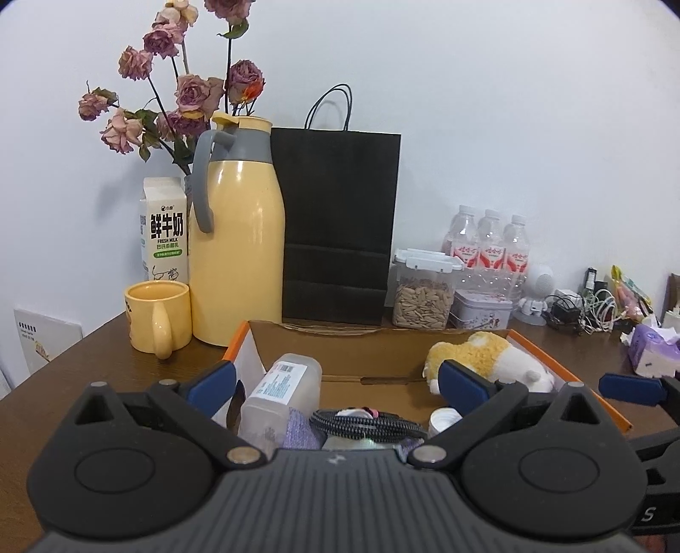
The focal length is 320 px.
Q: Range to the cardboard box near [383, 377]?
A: 36.4 cm or so.
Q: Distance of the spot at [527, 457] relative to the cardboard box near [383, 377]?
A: 32.2 cm
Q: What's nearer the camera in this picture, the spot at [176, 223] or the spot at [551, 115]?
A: The spot at [176, 223], by the look of it.
